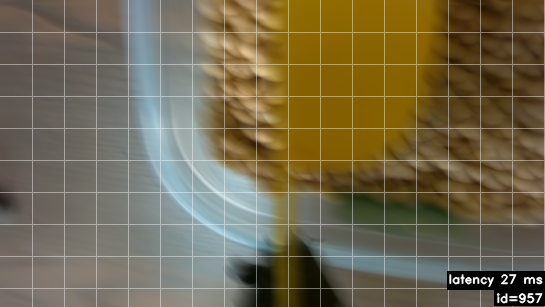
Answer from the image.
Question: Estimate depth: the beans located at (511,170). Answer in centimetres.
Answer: 10.6

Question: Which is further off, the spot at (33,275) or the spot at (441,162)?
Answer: spot at (33,275)

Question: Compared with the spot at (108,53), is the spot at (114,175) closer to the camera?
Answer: No.

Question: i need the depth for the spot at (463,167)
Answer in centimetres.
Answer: 10.9

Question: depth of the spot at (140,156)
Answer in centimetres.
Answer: 18.6

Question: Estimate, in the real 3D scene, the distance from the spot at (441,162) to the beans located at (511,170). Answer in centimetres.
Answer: 2.4

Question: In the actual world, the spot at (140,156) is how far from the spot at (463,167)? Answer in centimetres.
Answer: 16.7

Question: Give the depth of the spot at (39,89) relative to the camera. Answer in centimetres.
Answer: 17.0

